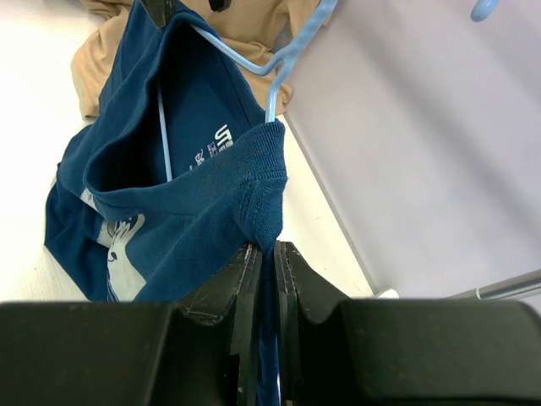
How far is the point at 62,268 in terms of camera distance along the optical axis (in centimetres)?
37.3

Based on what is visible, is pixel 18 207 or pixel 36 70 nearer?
pixel 18 207

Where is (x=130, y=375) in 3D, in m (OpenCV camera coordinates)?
(-0.012, 0.015, 0.029)

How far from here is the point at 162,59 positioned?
0.734 feet

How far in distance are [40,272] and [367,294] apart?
1.744 feet

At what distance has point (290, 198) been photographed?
0.633 m

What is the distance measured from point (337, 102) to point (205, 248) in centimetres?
59.2

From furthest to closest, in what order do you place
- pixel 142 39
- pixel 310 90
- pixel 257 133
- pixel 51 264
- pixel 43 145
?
pixel 310 90 → pixel 43 145 → pixel 51 264 → pixel 142 39 → pixel 257 133

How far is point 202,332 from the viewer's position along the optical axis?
44 mm

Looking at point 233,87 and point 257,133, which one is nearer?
point 257,133

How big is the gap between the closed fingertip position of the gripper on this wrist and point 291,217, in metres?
0.465

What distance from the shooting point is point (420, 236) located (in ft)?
1.960

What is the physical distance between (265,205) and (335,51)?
620 mm

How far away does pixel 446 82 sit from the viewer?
522 millimetres

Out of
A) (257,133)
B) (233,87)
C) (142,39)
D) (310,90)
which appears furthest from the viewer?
(310,90)

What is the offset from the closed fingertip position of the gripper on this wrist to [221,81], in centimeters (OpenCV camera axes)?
(-2.8, -9.4, 5.3)

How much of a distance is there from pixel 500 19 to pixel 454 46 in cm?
6.1

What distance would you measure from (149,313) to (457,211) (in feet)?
1.985

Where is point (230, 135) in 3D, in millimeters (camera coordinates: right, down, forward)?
(-22, -39, 196)

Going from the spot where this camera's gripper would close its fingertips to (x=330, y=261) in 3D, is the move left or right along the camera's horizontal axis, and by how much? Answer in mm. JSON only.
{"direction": "right", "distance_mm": 118}

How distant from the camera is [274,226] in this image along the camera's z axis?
0.420ft

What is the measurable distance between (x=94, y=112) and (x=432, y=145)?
0.531 m

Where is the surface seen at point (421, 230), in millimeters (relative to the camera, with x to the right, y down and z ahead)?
(276, 52, 594)

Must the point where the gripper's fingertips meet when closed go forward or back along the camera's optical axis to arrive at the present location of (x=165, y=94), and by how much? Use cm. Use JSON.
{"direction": "forward", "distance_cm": 8.8}

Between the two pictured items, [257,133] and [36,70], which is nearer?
[257,133]

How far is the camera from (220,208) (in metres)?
0.135

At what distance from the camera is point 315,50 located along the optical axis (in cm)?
68.6
